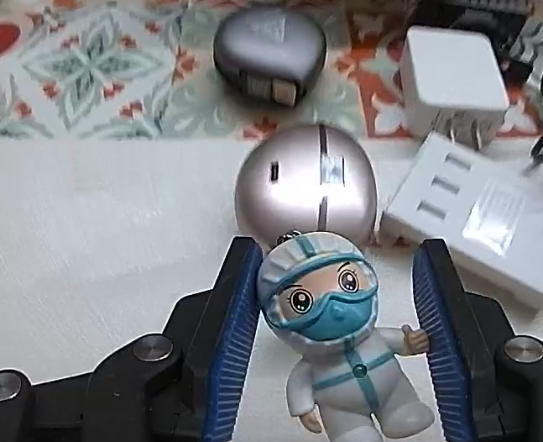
Prompt: Which is closer: pixel 272,285, pixel 190,421?
Response: pixel 190,421

Prompt: Can you see the small masked figurine?
Response: yes

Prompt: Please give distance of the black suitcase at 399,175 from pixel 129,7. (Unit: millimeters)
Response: No black suitcase in view, so I can't say.

Prompt: camera to pixel 519,162 distance pls
(Unit: millimeters)
Response: 217 mm

